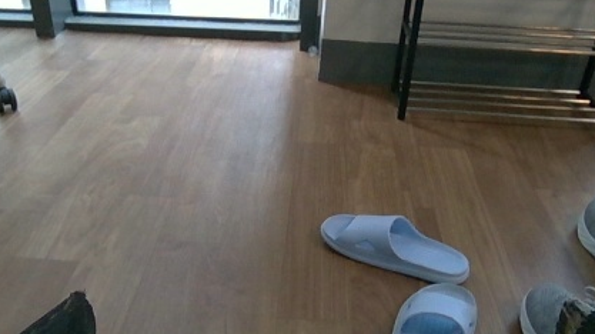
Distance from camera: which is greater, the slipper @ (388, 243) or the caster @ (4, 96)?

the caster

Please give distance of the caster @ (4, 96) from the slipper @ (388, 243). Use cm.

~99.8 centimetres

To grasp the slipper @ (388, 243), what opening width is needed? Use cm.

~8.0 centimetres

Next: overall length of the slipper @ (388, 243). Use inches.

~9.1 inches

